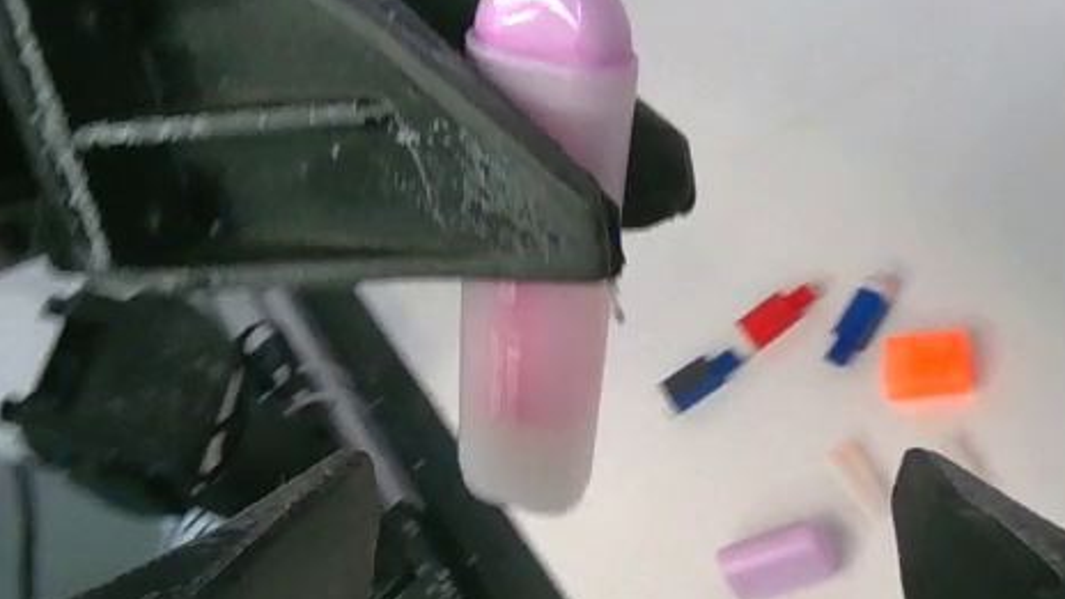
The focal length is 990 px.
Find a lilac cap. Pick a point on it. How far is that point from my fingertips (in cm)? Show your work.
Where the fingertips would meet: pixel (637, 469), depth ≈ 14.9 cm
Lilac cap: pixel (779, 561), depth ≈ 36.8 cm
Forward = object depth − fingertip depth = 36.8 − 14.9 = 21.9 cm
Right of the fingertips ≈ 5.0 cm
Down from the fingertips ≈ 5.9 cm
Total distance = √(forward² + right² + down²) = √(21.9² + 5.0² + 5.9²) = 23.2 cm
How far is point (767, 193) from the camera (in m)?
0.465
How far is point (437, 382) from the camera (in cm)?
51.1
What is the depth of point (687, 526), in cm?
40.8
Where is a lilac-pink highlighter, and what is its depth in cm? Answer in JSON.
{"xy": [549, 44], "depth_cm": 12.3}
